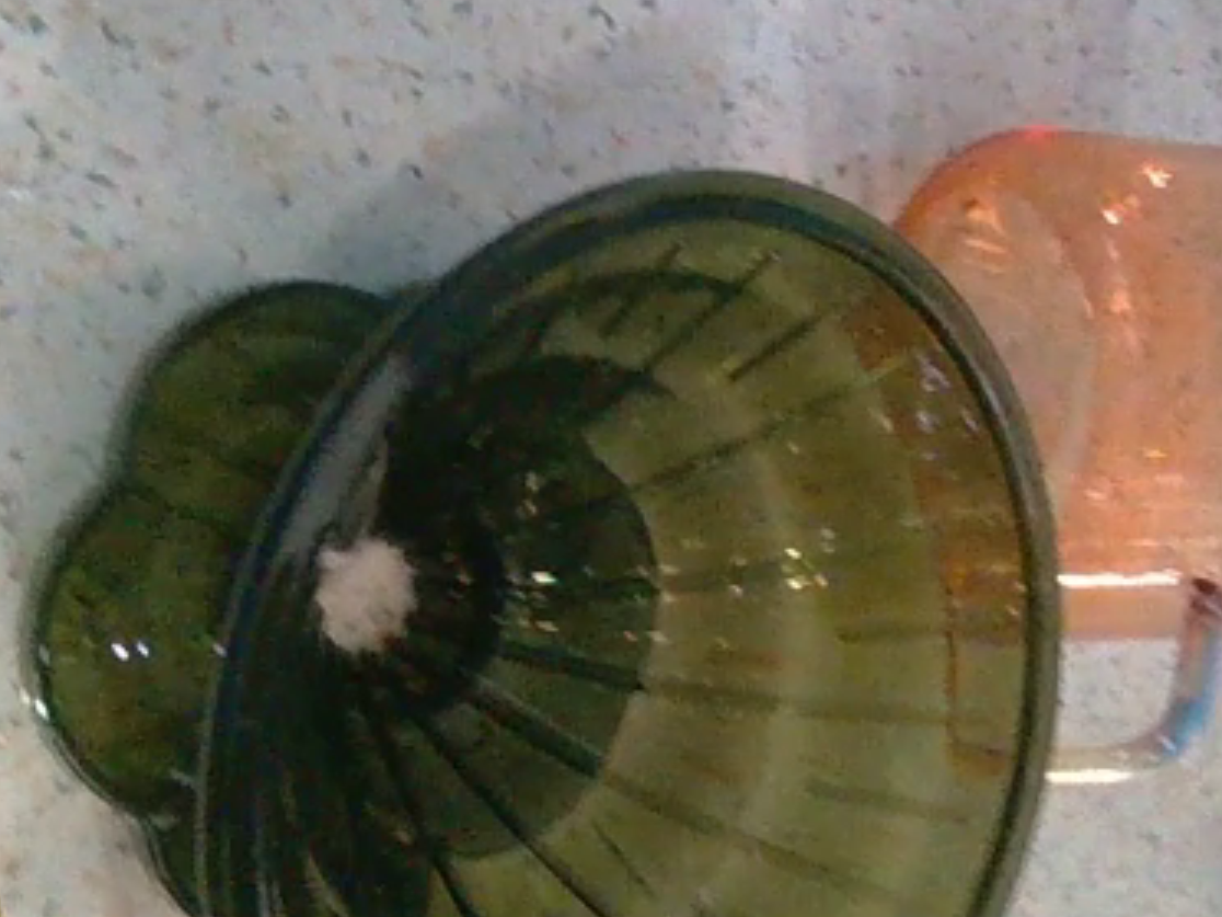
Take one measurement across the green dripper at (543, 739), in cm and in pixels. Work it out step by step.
True span ≈ 12.3 cm
Edges: (154, 855), (1055, 587)
Span in the image = √((1055 − 154)² + (855 − 587)²) = 940 px
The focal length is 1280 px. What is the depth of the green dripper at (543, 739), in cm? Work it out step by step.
Distance from the camera = focal length × true span ÷ span in the image = 1280 × 12.3 ÷ 940 = 16.7 cm
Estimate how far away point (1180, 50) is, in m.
0.316
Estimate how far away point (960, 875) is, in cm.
15.2
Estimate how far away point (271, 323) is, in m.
0.174
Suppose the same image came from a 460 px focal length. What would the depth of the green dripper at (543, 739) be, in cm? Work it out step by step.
Distance from the camera = focal length × true span ÷ span in the image = 460 × 12.3 ÷ 940 = 6.0 cm
